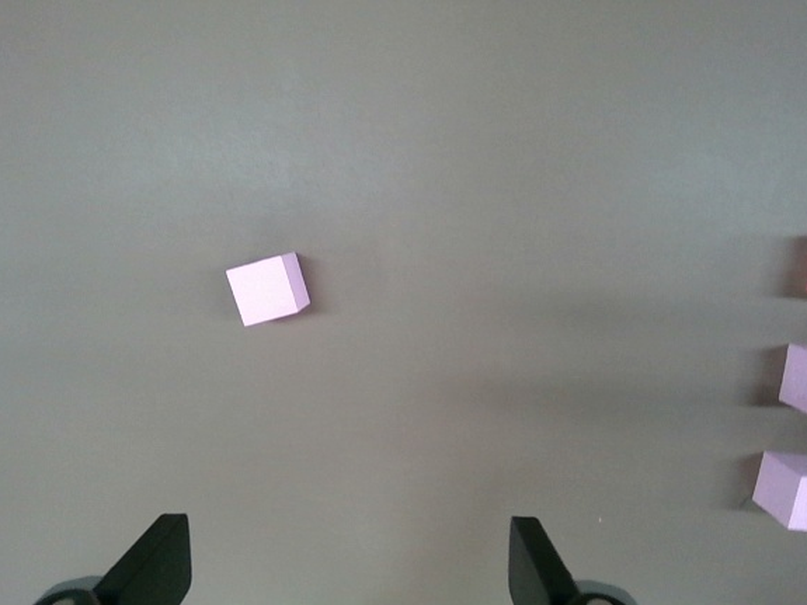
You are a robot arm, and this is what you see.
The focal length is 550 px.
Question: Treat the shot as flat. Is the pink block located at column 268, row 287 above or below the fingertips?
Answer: Above

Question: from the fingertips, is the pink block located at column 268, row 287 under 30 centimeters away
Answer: Nope

